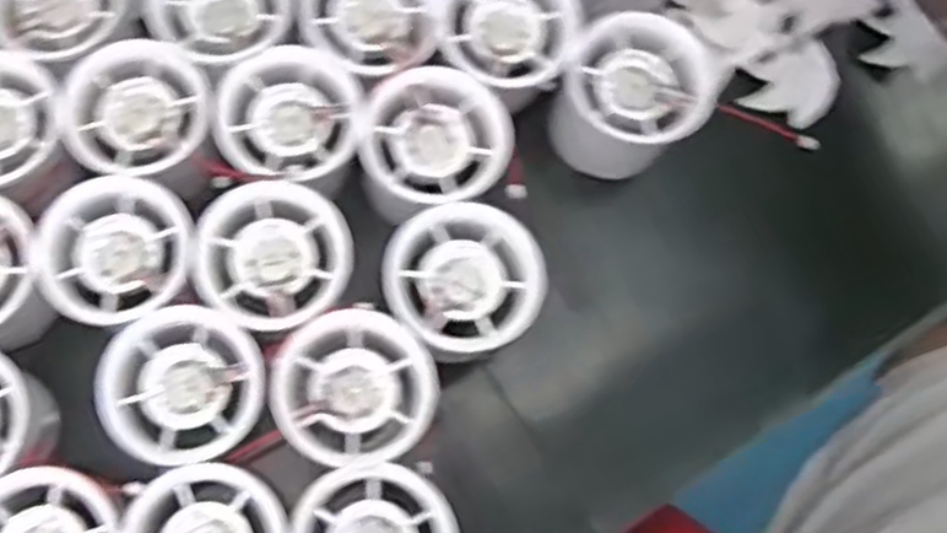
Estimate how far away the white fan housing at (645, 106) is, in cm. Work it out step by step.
Edge pixels: (556, 92), (720, 92)
Actual size ~ 7.1 cm
Size in pixels = 720 - 556 = 164 px
Focal length ~ 940 px
Depth = focal length * actual size / size in pixels = 940 * 7.1 / 164 = 40.7 cm
